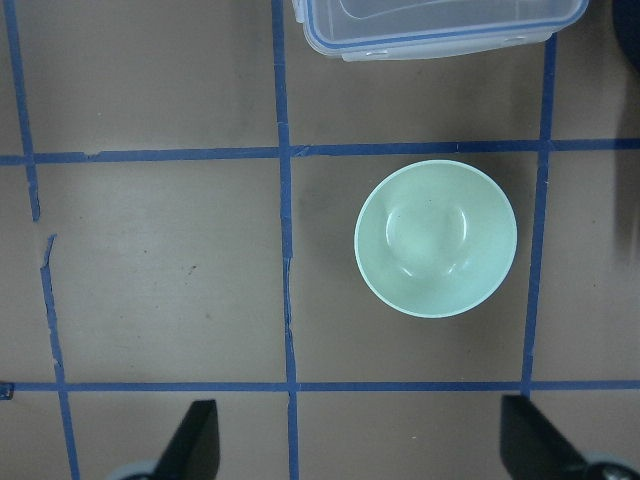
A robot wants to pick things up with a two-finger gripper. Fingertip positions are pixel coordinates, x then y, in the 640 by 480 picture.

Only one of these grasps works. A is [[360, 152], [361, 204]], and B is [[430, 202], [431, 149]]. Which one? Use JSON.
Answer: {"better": "B", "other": "finger_hits_object"}

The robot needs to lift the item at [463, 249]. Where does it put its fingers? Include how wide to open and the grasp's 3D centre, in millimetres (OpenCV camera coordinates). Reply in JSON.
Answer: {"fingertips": [[365, 291], [421, 240]], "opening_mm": 70, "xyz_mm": [65, 24, 427]}

